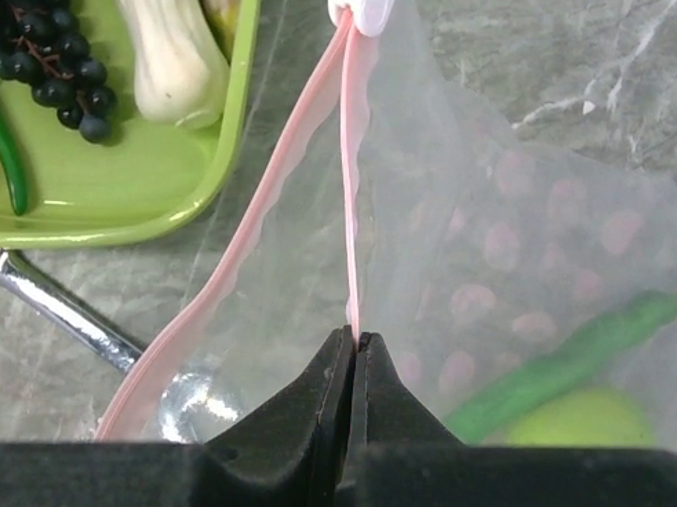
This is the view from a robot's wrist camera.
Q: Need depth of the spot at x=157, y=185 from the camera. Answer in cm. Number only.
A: 39.0
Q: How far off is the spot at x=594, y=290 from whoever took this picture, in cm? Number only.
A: 35.9
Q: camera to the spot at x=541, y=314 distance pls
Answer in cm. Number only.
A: 35.9
